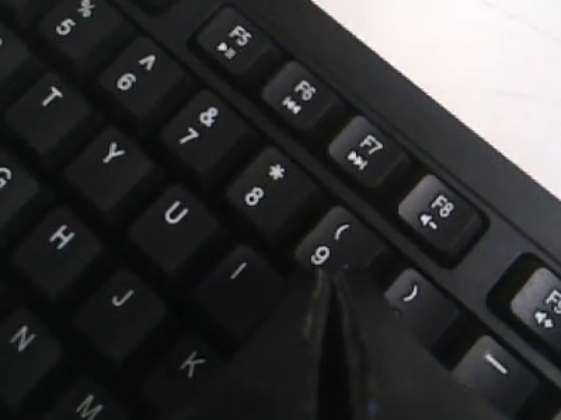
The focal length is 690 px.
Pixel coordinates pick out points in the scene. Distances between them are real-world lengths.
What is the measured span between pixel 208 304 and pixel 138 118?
4.2 centimetres

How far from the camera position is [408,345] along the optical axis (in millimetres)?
89

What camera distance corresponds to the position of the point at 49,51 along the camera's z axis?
0.504 ft

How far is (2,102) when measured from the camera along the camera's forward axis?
0.496 ft

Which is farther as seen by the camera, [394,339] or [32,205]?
[32,205]

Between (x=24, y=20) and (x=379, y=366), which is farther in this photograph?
(x=24, y=20)

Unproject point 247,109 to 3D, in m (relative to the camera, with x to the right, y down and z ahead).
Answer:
(-0.007, -0.021, 0.147)

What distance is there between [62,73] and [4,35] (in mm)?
15

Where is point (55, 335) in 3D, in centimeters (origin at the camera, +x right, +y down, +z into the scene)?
(-4.4, 2.4, 14.2)

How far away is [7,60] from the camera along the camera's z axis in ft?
0.500

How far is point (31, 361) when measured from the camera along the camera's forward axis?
141 mm

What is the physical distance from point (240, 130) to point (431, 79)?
0.172 ft

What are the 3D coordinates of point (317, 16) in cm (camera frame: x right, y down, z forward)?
(0.8, -4.3, 15.1)

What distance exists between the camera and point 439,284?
0.139 m

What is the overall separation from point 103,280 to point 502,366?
0.080 metres

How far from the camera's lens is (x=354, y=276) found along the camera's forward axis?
0.366ft

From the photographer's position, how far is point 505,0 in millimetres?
169

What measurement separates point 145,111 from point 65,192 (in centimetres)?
2.3

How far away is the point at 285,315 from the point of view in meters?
0.097

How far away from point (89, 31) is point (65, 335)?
6.4 cm

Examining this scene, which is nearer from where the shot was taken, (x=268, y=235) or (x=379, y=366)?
(x=379, y=366)
